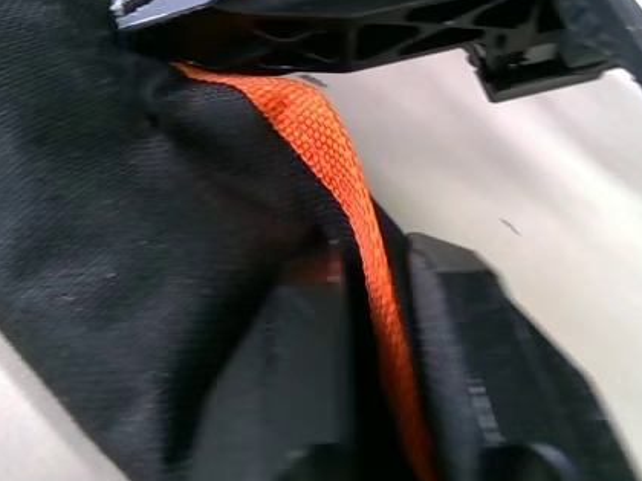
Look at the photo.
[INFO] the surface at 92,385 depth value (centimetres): 8.3
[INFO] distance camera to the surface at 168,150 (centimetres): 9.7
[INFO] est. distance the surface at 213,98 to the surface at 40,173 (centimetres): 3.3
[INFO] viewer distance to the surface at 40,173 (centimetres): 8.5
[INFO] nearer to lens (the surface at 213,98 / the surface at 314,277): surface at 314,277
